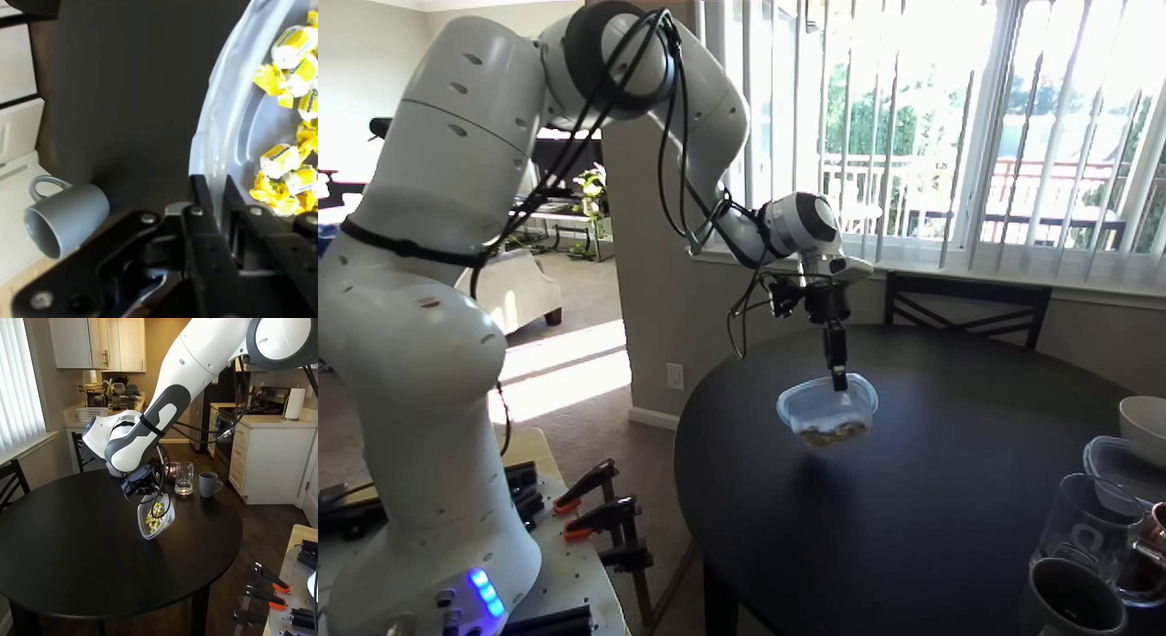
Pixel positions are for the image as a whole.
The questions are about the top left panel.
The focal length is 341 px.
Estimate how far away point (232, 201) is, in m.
0.14
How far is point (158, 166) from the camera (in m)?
0.44
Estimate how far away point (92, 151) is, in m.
0.52
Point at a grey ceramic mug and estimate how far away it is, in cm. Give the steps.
Pixel: (73, 216)
Endpoints: (24, 212), (99, 227)
Apparent size = √((99 - 24)² + (227 - 212)²) = 76 px
Physical size ≈ 11.6 cm
Depth = focal length · physical size / apparent size = 341 · 11.6 / 76 = 52.0 cm
